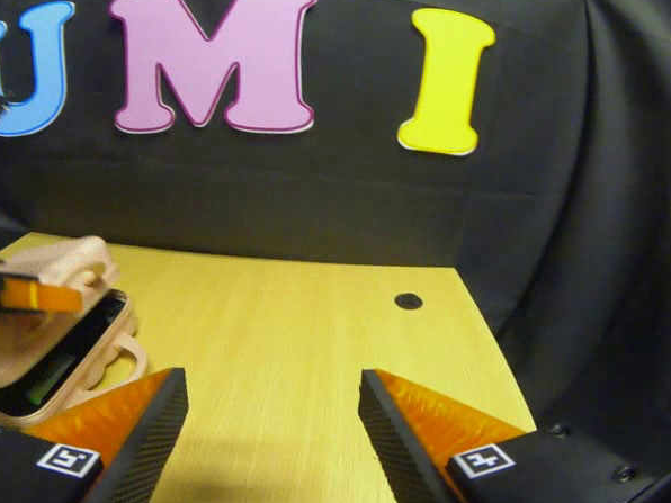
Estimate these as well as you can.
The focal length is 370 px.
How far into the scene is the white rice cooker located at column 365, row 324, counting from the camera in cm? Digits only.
no white rice cooker visible
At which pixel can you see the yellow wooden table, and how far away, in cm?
column 277, row 344, 55 centimetres
